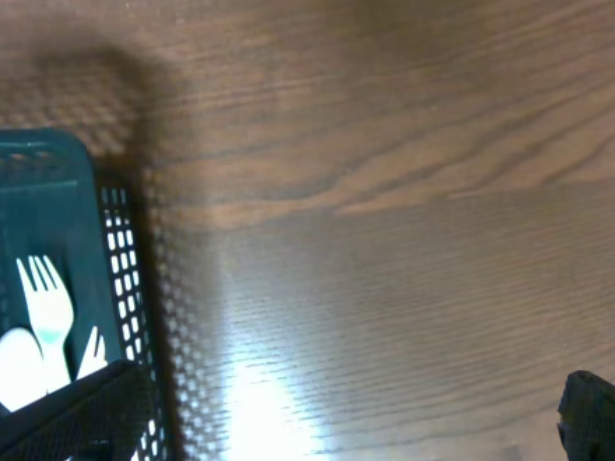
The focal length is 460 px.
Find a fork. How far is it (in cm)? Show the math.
Pixel: (49, 305)
Endpoints: (31, 326), (73, 316)
Span in pixels = sqrt((73 - 31)^2 + (326 - 316)^2) = 43 px
True span: about 2.6 cm
Distance = focal length * true span / span in pixels = 460 * 2.6 / 43 = 27.8 cm
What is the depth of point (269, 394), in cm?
30.4
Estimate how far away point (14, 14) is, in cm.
27.6
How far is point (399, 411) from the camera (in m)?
0.31
